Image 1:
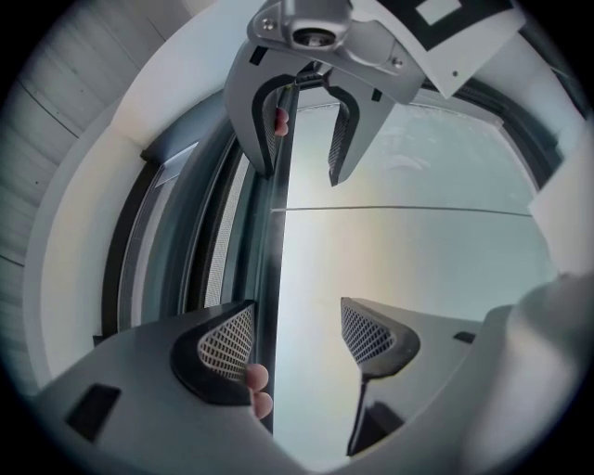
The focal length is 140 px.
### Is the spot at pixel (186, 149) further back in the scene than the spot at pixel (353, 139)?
Yes.

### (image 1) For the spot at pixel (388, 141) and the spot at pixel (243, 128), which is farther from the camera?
The spot at pixel (388, 141).

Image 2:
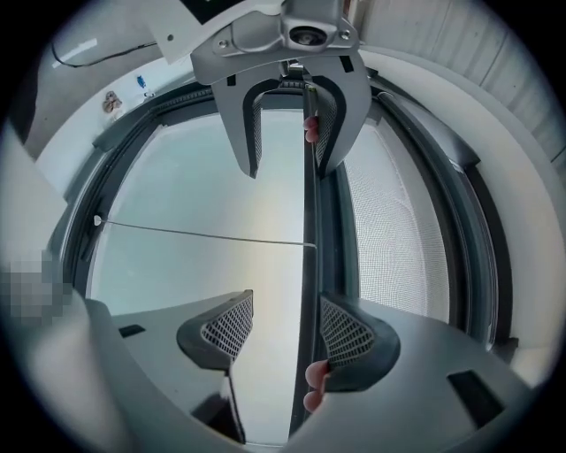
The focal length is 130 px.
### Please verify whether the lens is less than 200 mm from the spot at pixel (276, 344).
Yes.

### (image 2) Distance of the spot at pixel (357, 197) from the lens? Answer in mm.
211 mm.

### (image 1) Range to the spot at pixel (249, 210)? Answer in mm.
107 mm.

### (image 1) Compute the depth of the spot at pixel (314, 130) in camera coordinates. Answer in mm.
253 mm.

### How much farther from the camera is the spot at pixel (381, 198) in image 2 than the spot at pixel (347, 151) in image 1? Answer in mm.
108 mm.

